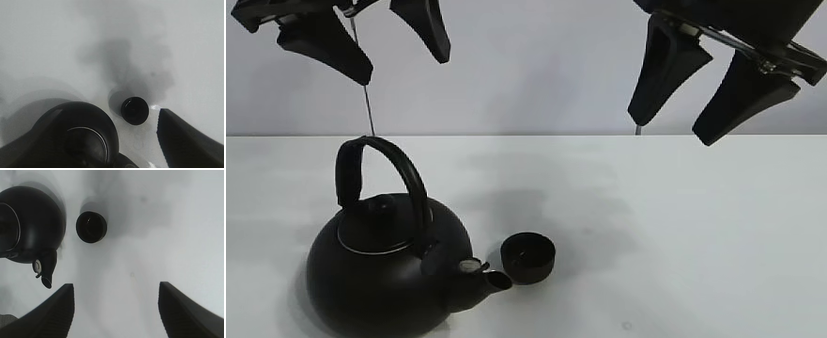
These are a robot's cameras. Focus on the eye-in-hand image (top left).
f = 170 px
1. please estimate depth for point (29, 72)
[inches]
It's roughly 12.6 in from the lens.
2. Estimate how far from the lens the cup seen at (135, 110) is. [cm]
Somewhere near 34.9 cm.
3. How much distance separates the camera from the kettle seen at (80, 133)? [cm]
The depth is 24.2 cm.
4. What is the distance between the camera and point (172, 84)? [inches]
Its depth is about 15.9 in.
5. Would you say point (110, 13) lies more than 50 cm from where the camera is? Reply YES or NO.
NO
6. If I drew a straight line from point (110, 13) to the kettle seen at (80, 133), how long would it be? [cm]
About 25.8 cm.
